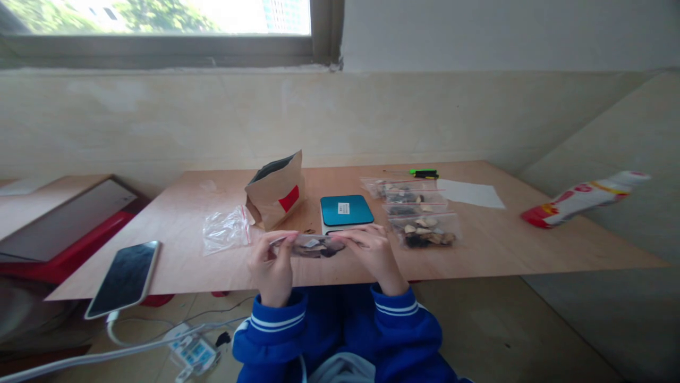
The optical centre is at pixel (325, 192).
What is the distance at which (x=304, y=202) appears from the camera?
51.9 cm

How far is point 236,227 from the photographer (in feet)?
1.42

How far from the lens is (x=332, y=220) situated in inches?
16.69

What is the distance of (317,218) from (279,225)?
104mm

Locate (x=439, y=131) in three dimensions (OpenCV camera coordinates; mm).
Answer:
(392, -278, 581)

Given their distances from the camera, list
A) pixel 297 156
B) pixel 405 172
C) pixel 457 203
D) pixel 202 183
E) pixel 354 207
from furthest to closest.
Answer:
1. pixel 405 172
2. pixel 202 183
3. pixel 457 203
4. pixel 354 207
5. pixel 297 156

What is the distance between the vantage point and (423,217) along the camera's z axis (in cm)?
41.8

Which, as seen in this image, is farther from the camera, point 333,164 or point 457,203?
point 333,164

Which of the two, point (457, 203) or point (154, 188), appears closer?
point (457, 203)

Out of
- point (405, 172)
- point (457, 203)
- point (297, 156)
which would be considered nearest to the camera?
point (297, 156)

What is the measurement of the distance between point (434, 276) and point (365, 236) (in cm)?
21.4

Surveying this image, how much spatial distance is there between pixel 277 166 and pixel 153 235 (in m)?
0.41

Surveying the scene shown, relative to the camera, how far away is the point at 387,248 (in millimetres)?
252

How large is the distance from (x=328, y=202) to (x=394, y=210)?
0.18 m

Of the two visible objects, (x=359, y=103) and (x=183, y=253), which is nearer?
(x=183, y=253)

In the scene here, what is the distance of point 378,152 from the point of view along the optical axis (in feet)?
2.06

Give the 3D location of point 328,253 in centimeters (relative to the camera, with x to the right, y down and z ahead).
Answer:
(0.7, 14.7, 30.6)

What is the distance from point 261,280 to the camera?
22.0 centimetres

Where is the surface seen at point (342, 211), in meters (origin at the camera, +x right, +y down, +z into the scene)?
(0.046, 0.065, 0.449)

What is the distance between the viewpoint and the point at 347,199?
484mm

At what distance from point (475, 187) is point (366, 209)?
15.89 inches

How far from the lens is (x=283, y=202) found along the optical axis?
0.37 m

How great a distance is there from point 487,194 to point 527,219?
0.407 ft
